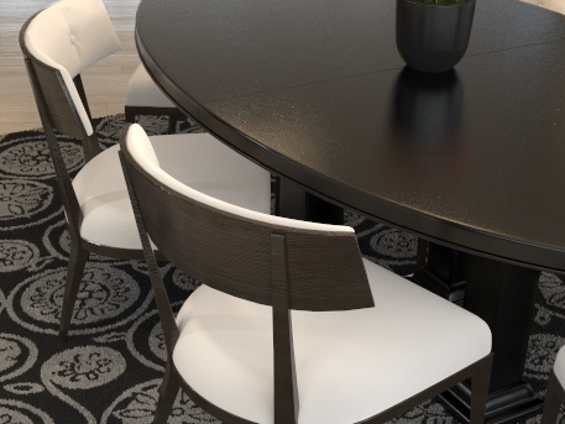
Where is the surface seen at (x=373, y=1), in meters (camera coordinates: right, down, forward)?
(0.26, -0.58, 3.09)

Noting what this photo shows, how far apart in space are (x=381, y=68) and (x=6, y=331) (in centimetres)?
121

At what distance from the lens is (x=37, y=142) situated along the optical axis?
405 cm

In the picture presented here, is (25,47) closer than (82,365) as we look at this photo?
Yes

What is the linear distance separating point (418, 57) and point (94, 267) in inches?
48.1

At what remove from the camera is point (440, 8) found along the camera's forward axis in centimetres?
248

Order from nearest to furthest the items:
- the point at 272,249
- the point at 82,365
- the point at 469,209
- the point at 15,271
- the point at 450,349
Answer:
the point at 272,249, the point at 469,209, the point at 450,349, the point at 82,365, the point at 15,271

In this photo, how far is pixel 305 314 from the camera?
2239 mm

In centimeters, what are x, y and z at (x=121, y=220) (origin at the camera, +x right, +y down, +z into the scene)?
(-39, 2, 269)

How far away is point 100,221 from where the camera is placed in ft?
8.89

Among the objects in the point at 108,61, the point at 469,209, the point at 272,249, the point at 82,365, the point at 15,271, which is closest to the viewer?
the point at 272,249

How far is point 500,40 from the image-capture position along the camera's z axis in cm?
282

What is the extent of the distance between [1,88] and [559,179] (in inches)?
121

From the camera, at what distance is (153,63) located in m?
2.61

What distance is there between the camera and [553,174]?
6.85 ft

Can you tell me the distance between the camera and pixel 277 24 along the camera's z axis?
9.48 ft

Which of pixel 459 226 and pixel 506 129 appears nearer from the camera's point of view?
pixel 459 226

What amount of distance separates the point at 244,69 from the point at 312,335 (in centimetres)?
71

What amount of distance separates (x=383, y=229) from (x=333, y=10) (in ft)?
2.61

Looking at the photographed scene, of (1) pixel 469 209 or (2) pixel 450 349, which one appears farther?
(2) pixel 450 349

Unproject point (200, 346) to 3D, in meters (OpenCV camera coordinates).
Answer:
(-0.17, 0.27, 2.21)

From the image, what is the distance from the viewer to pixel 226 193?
273 centimetres

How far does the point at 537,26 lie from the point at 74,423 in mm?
1573
